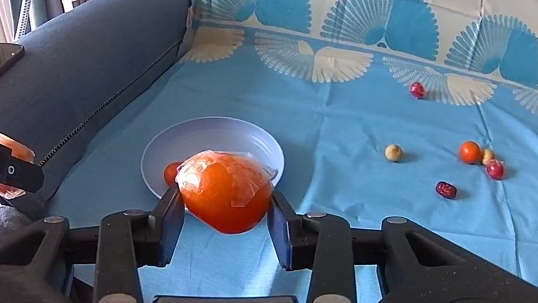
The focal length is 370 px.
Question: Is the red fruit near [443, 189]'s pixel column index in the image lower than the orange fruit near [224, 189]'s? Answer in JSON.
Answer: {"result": "no"}

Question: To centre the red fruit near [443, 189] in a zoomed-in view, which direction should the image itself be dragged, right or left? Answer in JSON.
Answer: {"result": "left"}

